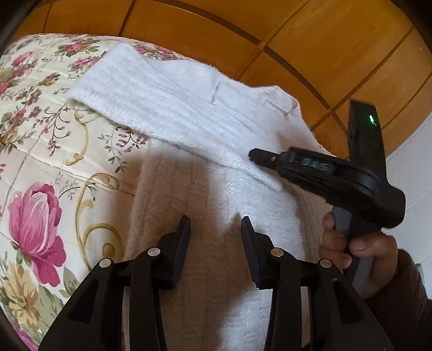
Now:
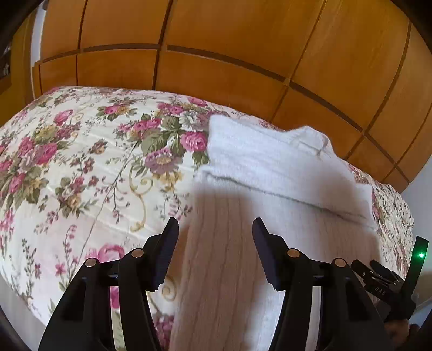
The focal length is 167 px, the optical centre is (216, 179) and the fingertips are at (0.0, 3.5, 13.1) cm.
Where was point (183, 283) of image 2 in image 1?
[131, 238]
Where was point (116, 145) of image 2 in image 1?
[68, 77]
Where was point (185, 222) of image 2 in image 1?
[136, 154]
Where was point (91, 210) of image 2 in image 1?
[25, 143]
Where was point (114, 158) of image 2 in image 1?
[63, 88]
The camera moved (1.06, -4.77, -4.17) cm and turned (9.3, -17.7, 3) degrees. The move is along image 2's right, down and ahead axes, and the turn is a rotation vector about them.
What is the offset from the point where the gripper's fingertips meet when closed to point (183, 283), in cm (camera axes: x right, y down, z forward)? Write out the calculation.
In image 1: (131, 238)
Lens distortion: too large to triangulate
Estimated depth ≈ 14.4 cm
Right of the camera ≈ -3.4 cm
Down from the camera ≈ 10.6 cm
Offset = (right, down, depth) - fingertips = (-3.4, 10.6, 14.4) - (0.0, 3.5, 13.1) = (-3.4, 7.1, 1.3) cm
Between the fingers? no
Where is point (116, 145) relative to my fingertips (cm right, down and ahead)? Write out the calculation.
In image 1: (68, 77)
Lens distortion: too large to triangulate
Estimated depth ≈ 24.8 cm
Right of the camera ≈ -17.3 cm
Down from the camera ≈ -5.9 cm
Offset = (right, down, depth) - fingertips = (-17.3, -5.9, 24.8) - (0.0, 3.5, 13.1) = (-17.3, -9.4, 11.7) cm
Between the fingers? no
